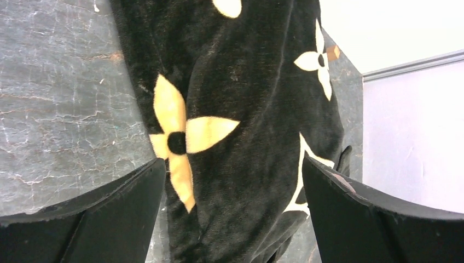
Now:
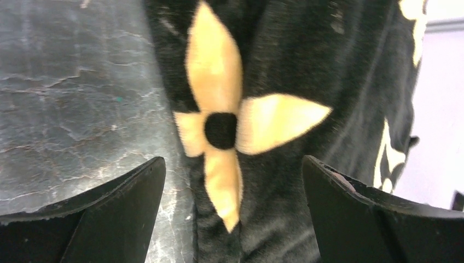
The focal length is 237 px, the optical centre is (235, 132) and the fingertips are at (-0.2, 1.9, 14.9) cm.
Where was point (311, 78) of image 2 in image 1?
[223, 105]
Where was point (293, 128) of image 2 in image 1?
[218, 135]
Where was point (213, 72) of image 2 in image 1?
[169, 109]
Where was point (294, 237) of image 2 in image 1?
[229, 207]
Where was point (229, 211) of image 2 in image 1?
[188, 196]
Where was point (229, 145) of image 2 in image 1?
[183, 151]
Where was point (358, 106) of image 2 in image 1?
[261, 120]
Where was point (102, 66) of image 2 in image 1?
[108, 110]
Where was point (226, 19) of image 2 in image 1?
[173, 81]
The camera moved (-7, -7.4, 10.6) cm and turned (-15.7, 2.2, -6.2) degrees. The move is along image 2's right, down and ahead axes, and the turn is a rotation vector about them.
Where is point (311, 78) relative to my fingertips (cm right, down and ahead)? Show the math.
Match in image 1: (223, 105)
Lens distortion: small
With the camera's turn undone = (223, 105) rotated by (15.7, -2.2, 6.2) degrees = (220, 33)
Parallax in x = 220 - 311 = -91 px
Pixels from centre = 220 - 235 = -15 px
Depth = (focal length * move right - pixels from centre * move ahead) / parallax = (237 * (-7) - (-15) * 10.6) / (-91) = (-1659 - (-159)) / (-91) = -1500 / (-91) = 16.5 cm
Right of the camera = (x - centre x) * depth / focal length = (311 - 235) * 16.5 / 237 = 5.3 cm
Down from the camera = (y - centre y) * depth / focal length = (78 - 132) * 16.5 / 237 = -3.8 cm
From the fingertips = (right, down, depth) - fingertips = (5.3, -3.8, 16.5) - (-0.2, 1.9, 14.9) = (5.5, -5.7, 1.6) cm
Would the fingertips close on that exact spot? no
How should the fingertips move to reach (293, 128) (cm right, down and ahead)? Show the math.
Match in image 1: (218, 135)
Lens distortion: small
With the camera's turn undone = (218, 135) rotated by (15.7, -2.2, 6.2) degrees = (211, 66)
Parallax in x = 211 - 293 = -82 px
Pixels from centre = 211 - 235 = -24 px
Depth = (focal length * move right - pixels from centre * move ahead) / parallax = (237 * (-7) - (-24) * 10.6) / (-82) = (-1659 - (-254.4)) / (-82) = -1404.6 / (-82) = 17.1 cm
Right of the camera = (x - centre x) * depth / focal length = (293 - 235) * 17.1 / 237 = 4.2 cm
Down from the camera = (y - centre y) * depth / focal length = (128 - 132) * 17.1 / 237 = -0.3 cm
From the fingertips = (right, down, depth) - fingertips = (4.2, -0.3, 17.1) - (-0.2, 1.9, 14.9) = (4.4, -2.2, 2.2) cm
Would the fingertips close on that exact spot? no
